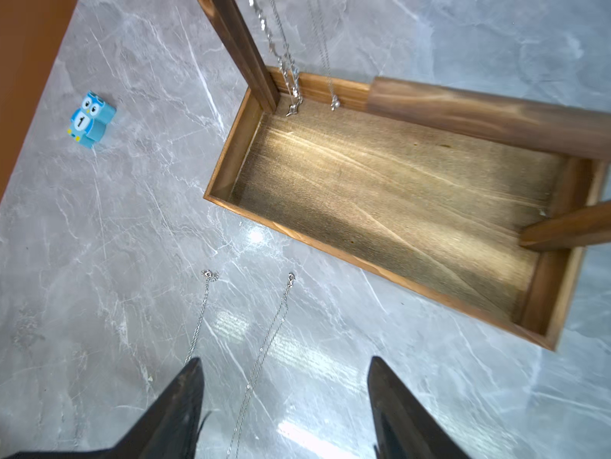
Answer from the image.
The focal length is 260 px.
In the picture, is moving to the brown jewelry display stand seen at (440, 185) from the centre a move away from or towards the right edge?
towards
With 12 o'clock as straight ahead, which is closer to the direction of the brown jewelry display stand seen at (440, 185) for a viewer at the camera looking where it looks: 3 o'clock or 9 o'clock?
3 o'clock
